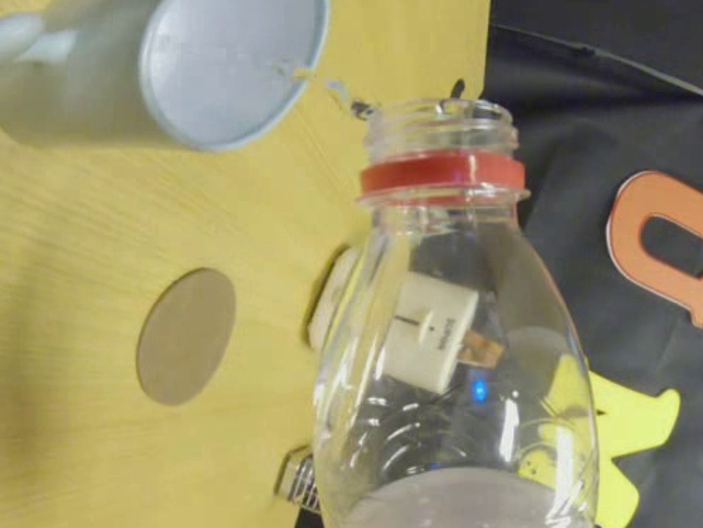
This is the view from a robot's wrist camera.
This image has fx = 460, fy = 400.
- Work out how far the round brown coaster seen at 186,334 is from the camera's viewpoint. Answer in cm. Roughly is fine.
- Estimated at 30 cm.
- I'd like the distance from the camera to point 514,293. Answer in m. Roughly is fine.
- It's 0.08 m away.
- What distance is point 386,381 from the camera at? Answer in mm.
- About 82 mm.
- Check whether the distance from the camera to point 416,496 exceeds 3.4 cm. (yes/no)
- yes
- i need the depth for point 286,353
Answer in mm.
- Looks like 450 mm.
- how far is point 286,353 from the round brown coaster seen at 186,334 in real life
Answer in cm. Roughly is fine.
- That's roughly 16 cm.
